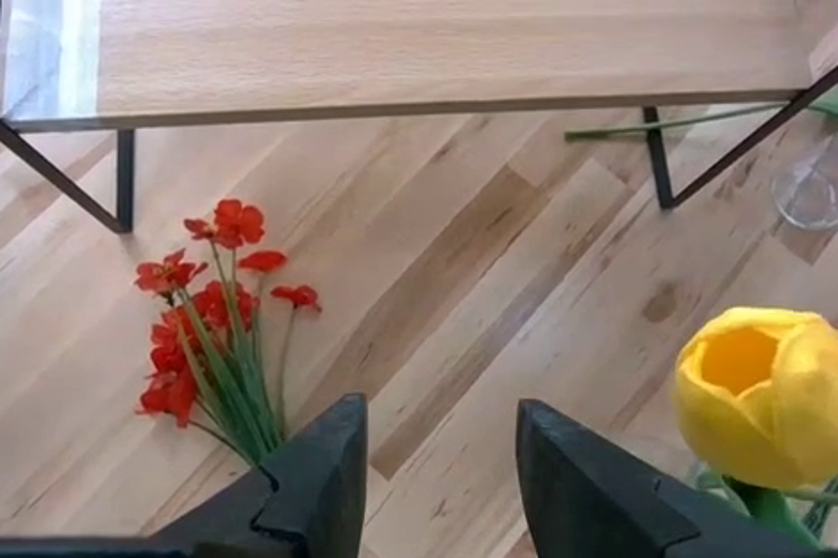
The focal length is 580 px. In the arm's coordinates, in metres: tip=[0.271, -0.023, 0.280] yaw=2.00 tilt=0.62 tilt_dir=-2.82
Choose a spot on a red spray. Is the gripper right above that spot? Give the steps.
Red spray: at (218, 313)
Where the gripper would land: (382, 468)
Offset right in the picture ≈ -0.107 m
Offset up in the picture ≈ 0.096 m
Picture right, in the arm's axes = (cos(yaw), sin(yaw)) = (cos(2.00), sin(2.00)) = (-0.416, 0.909)
Picture up, in the arm's axes = (-sin(yaw), cos(yaw)) = (-0.909, -0.416)
Move = offset right × picture right + offset up × picture up = -0.107 × (-0.416, 0.909) + 0.096 × (-0.909, -0.416) = (-0.043, -0.137) m
New position = tip + move = (0.271, -0.023) + (-0.043, -0.137) = (0.228, -0.160) m
Length of the move = √((-0.043)² + (-0.137)²) = 0.144 m
Lined up (within 0.02 m)? 0.144 ≥ 0.02, so no
